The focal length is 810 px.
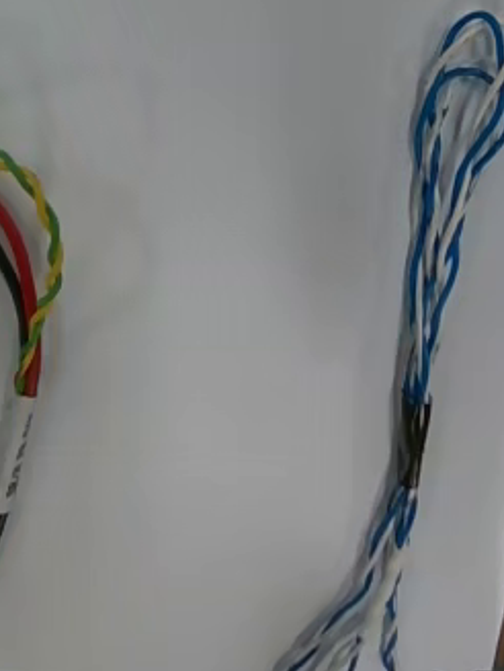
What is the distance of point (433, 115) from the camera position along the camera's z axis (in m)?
0.121

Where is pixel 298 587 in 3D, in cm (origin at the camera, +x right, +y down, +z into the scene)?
(0.9, 4.8, 15.7)

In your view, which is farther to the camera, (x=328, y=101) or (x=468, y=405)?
(x=468, y=405)

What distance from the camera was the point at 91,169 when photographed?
12.0 cm

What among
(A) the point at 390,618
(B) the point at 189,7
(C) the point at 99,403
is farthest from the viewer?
(A) the point at 390,618

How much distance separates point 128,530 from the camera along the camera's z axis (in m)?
0.149

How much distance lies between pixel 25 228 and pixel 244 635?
9.1cm

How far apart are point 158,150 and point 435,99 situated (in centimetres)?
4.2

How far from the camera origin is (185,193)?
12.3 cm

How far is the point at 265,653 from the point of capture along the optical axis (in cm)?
16.4

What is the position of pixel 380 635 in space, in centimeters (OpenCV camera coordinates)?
(2.6, 6.0, 16.4)

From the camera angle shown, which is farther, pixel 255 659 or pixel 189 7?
pixel 255 659

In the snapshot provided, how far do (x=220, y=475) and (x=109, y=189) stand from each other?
0.055 metres

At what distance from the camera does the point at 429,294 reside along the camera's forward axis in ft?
0.439

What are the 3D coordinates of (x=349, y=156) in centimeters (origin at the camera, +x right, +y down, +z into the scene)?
(1.5, -2.7, 12.3)

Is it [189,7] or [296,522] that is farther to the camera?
[296,522]

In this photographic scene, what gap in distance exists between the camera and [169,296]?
5.12 inches

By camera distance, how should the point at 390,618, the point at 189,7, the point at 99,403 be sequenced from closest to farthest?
the point at 189,7
the point at 99,403
the point at 390,618

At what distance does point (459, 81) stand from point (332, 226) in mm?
29

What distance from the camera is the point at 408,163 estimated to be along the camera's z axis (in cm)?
12.4

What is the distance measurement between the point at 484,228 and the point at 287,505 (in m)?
0.060

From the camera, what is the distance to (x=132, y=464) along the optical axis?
0.143m

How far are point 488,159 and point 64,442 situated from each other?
0.276 ft
